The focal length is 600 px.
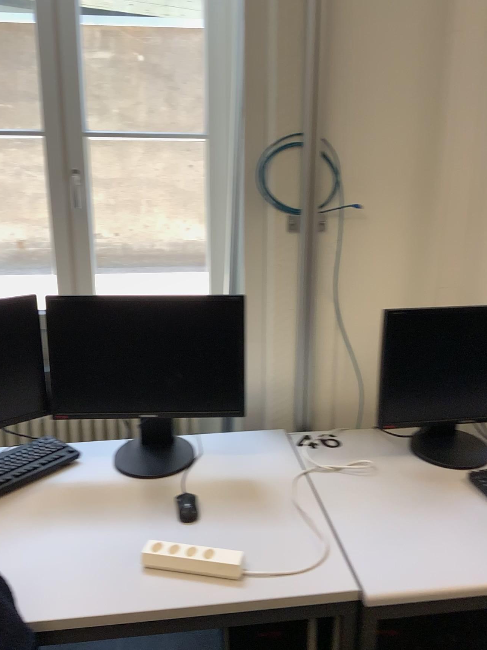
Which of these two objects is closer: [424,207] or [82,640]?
[82,640]

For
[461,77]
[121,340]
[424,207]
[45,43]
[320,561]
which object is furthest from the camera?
[45,43]

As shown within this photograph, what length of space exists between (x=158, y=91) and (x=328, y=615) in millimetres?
3613

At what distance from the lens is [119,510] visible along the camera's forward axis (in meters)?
1.57

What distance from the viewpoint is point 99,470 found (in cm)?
178

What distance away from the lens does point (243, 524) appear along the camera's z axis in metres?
1.51

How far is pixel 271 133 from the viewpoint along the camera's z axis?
6.13ft

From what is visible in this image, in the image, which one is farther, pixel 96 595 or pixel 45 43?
pixel 45 43

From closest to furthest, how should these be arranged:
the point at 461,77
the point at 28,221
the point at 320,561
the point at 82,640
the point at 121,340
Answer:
the point at 82,640, the point at 320,561, the point at 121,340, the point at 461,77, the point at 28,221

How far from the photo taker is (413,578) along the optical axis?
1324 mm

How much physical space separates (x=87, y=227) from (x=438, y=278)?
4.48 feet

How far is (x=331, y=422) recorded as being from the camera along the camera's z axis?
2.16m

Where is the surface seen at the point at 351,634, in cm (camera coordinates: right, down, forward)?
(24, 68, 133)

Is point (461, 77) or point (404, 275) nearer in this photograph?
point (461, 77)

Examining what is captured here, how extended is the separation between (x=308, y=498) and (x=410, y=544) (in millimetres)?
295

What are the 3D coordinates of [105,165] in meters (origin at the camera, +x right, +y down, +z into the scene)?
(-0.97, -1.12, 4.21)

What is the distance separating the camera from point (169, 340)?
5.62 ft

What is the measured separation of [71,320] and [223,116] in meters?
1.08

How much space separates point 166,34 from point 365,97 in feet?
8.50

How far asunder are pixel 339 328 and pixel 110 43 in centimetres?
289

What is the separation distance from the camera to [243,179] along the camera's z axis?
1.93 meters

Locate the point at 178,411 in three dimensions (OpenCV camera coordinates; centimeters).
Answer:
(-19, 25, 176)

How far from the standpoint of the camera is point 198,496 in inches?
64.9
